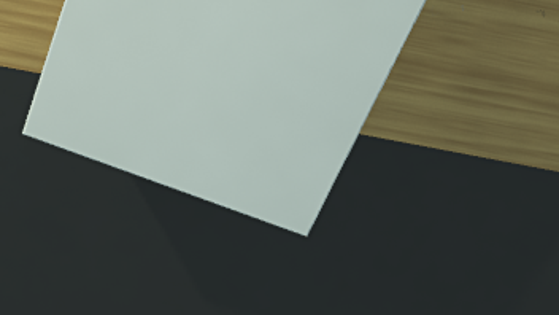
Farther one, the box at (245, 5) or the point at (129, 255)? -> It would be the point at (129, 255).
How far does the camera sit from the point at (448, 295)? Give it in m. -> Looks like 0.419 m.
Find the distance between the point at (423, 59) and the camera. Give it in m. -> Approximately 0.362 m.
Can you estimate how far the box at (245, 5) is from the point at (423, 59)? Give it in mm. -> The distance is about 117 mm.
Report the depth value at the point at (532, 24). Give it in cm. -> That's 35.7 cm.
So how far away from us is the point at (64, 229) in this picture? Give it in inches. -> Somewhere near 15.6 in.
